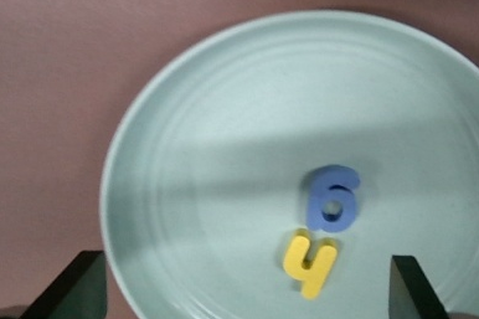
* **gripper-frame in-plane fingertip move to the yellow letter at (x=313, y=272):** 27 mm to the right and 32 mm down
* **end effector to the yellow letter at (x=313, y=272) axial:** 74 mm
